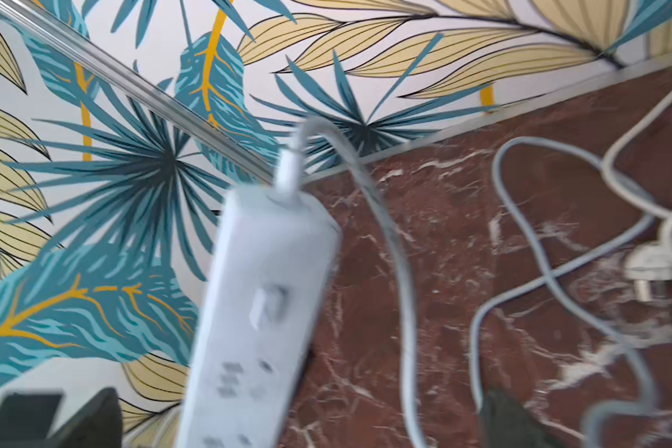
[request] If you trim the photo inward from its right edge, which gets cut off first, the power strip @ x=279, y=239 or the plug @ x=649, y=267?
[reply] the plug
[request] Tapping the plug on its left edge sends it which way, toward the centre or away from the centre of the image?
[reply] away from the centre
